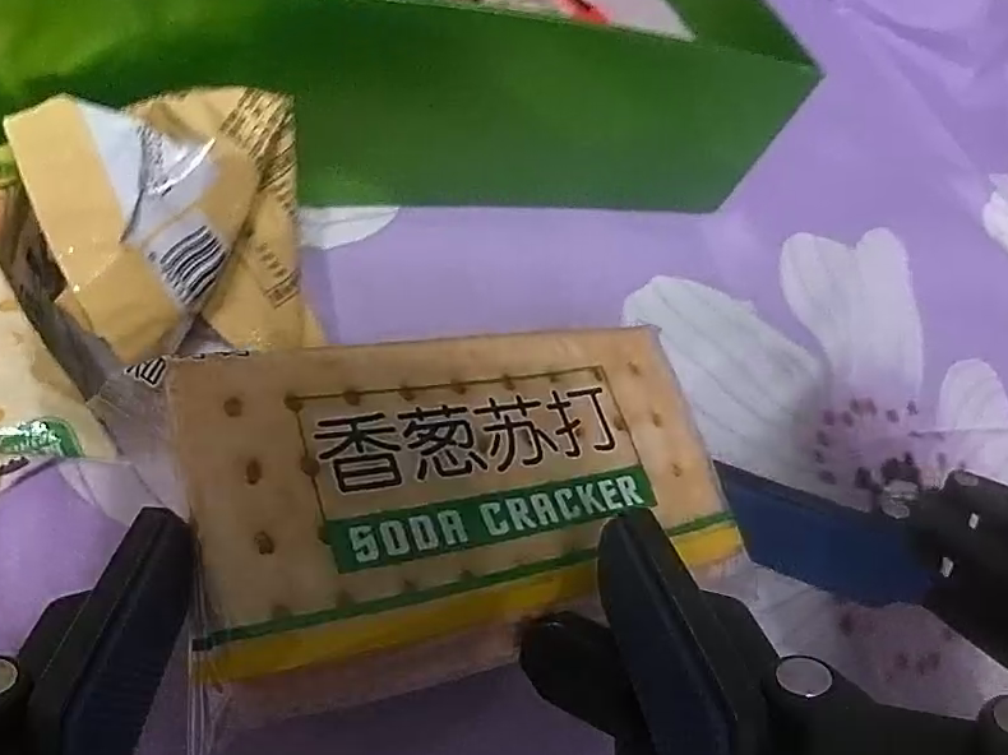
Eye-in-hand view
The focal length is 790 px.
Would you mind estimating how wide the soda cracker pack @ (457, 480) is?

0.06 m

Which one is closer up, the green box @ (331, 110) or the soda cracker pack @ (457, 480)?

the soda cracker pack

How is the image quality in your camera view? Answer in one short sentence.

The image is somewhat soft and grainy, but the large print is still readable.

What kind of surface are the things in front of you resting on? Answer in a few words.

purple cloth with white flowers

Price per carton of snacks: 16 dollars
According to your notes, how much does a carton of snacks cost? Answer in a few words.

16 dollars

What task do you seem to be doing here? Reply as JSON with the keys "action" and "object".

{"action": "grasping", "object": "packaged snack"}

